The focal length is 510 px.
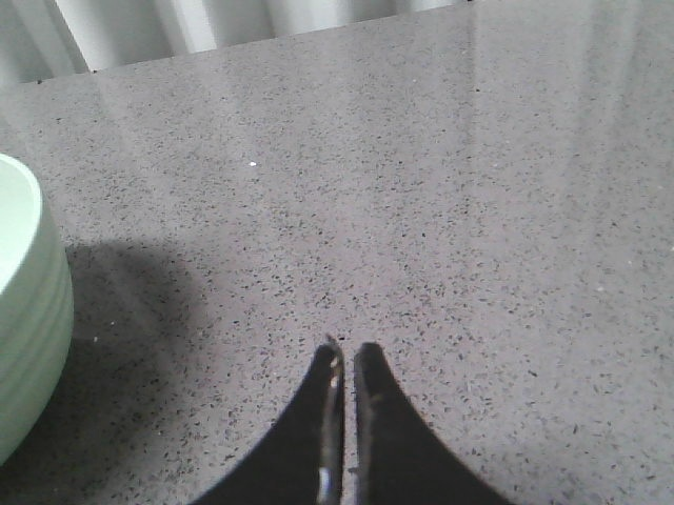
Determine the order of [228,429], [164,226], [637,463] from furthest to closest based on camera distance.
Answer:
[164,226] → [228,429] → [637,463]

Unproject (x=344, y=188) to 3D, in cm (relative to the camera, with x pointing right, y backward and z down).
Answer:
(0.3, -35.0, -3.6)

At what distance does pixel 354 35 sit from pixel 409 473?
1.772ft

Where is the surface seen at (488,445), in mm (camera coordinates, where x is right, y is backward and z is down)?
(59, -208, 82)

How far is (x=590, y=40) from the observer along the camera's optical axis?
17.90 inches

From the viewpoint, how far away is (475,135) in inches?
14.68

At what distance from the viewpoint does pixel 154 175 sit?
1.313 ft

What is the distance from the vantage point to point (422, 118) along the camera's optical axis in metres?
0.40

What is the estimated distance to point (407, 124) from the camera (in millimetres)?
398

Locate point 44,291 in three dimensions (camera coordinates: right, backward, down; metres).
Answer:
(-0.114, -0.201, 0.019)

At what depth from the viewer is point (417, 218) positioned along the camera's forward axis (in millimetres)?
317

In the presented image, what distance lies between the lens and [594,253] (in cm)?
27.5

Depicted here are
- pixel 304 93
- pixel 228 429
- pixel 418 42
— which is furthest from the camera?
pixel 418 42

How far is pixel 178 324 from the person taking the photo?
282mm

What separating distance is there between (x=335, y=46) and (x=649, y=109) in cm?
29.7

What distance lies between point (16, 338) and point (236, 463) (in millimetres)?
99

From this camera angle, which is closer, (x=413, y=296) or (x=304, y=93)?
(x=413, y=296)

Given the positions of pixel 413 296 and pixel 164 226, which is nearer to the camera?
pixel 413 296

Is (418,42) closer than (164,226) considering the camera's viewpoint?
No

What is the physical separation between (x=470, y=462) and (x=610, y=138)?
0.25 metres

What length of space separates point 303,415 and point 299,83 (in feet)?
1.43

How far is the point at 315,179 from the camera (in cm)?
36.4
